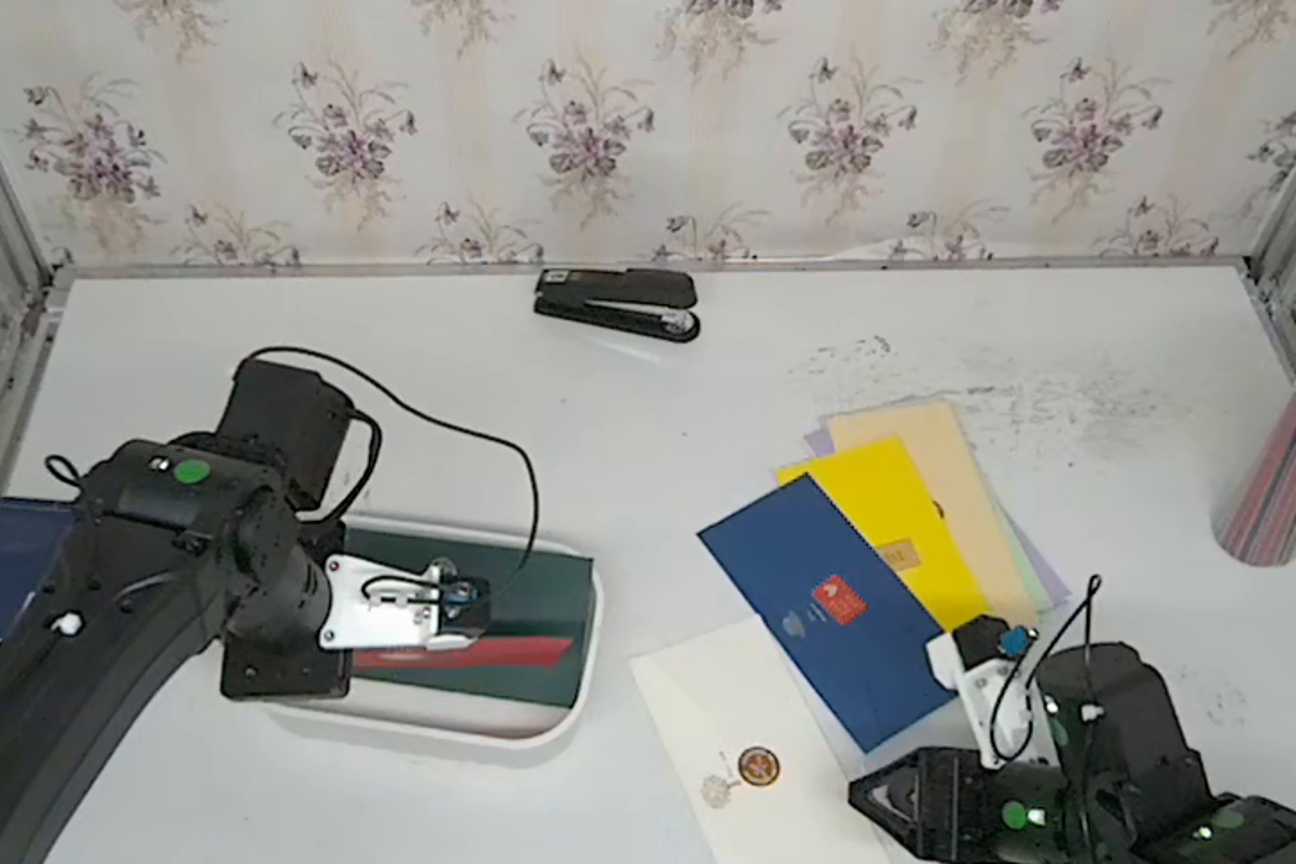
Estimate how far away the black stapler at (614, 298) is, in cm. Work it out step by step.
Edge pixels: (529, 286), (699, 311)
Physical size ≈ 15.7 cm
Size in pixels = √((699 − 529)² + (311 − 286)²) = 172 px
Focal length ≈ 1310 px
Distance from the camera = focal length × physical size / size in pixels = 1310 × 15.7 / 172 = 119.6 cm
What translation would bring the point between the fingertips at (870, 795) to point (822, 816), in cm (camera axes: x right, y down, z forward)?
-2.6, 2.7, 3.9
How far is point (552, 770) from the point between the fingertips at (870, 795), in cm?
22.0
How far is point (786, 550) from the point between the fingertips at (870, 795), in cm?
22.8
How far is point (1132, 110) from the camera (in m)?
1.17
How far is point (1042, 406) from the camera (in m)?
1.13
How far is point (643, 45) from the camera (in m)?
1.10
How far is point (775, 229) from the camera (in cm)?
124.7
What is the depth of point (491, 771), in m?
0.91
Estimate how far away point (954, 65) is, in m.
1.12
